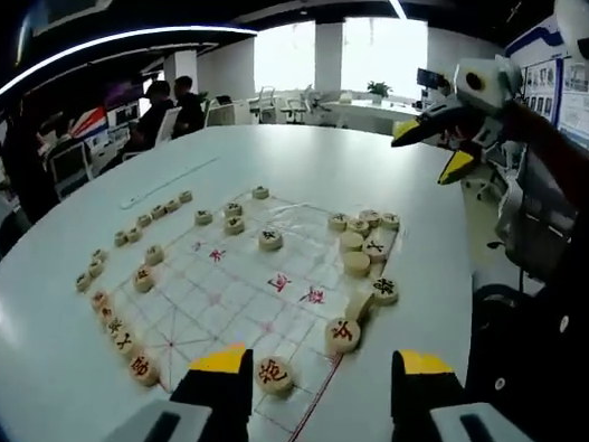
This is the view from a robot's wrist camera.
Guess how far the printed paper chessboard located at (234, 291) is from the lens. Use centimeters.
About 20.9 centimeters from the camera.
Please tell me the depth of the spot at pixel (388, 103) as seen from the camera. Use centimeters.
259.4 centimeters.
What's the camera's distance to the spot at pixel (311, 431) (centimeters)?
The spot at pixel (311, 431) sits about 10.2 centimeters away.
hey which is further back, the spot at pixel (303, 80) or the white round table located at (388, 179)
The spot at pixel (303, 80) is farther.
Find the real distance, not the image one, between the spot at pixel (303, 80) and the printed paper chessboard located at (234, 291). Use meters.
It comes to 5.060 meters.
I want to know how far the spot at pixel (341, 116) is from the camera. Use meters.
2.194 meters from the camera.
